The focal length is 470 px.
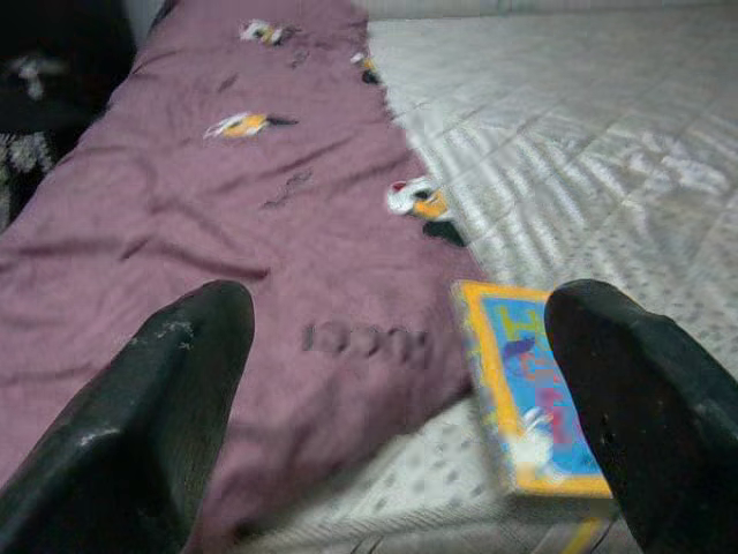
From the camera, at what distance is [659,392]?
64 mm

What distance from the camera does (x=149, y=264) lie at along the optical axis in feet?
1.42

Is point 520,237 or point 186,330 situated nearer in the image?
point 186,330

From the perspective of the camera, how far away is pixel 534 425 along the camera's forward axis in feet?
0.97

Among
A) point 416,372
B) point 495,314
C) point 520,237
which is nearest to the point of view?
point 416,372

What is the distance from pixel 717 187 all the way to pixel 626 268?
0.23 m

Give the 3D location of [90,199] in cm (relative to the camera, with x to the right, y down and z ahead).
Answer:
(-32.2, -9.1, 53.5)

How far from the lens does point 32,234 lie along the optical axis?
48.1cm

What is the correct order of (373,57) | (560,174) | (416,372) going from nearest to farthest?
(416,372) → (560,174) → (373,57)

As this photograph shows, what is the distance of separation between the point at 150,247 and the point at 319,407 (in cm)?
27.9

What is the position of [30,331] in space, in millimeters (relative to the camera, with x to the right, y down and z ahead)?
(-273, 43, 375)

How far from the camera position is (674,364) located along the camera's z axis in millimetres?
63

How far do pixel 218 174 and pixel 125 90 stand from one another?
1.359 ft

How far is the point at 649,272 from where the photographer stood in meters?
0.45

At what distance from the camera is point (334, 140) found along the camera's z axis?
63.0 cm

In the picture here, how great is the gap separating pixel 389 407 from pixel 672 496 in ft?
0.80

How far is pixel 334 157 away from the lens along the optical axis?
23.38 inches

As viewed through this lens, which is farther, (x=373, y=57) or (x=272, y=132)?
(x=373, y=57)

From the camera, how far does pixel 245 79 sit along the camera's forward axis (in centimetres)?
83.6

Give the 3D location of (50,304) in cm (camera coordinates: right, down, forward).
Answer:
(-27.5, 2.2, 40.0)

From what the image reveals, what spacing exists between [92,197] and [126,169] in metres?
0.07

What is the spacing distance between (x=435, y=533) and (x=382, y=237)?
0.875 feet
